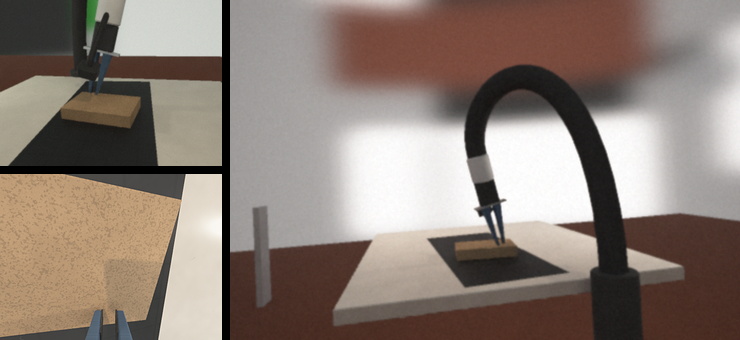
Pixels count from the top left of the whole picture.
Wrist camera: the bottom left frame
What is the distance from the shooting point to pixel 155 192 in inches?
3.95

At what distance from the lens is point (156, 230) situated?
8.2 centimetres

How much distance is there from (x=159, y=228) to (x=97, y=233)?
0.044m

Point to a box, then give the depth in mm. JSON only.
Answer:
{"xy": [77, 251], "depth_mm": 74}

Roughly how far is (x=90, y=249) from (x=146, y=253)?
4.1cm

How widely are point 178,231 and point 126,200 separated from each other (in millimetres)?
78

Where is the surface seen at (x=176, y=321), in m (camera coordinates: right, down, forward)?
(0.098, 0.096, 0.175)

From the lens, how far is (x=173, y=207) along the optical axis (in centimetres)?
7.9

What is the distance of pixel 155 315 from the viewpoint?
0.157 meters

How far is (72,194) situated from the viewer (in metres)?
0.063

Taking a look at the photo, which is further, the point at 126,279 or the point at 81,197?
the point at 126,279

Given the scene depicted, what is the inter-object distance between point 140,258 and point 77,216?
5.2 centimetres

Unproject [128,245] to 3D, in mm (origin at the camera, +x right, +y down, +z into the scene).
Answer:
(13, -8, 81)

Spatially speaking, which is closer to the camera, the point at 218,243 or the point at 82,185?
the point at 82,185

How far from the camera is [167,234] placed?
0.086 m

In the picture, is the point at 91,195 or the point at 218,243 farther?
the point at 218,243

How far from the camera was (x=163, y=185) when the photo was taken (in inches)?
3.93

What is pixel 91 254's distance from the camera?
7.7 cm
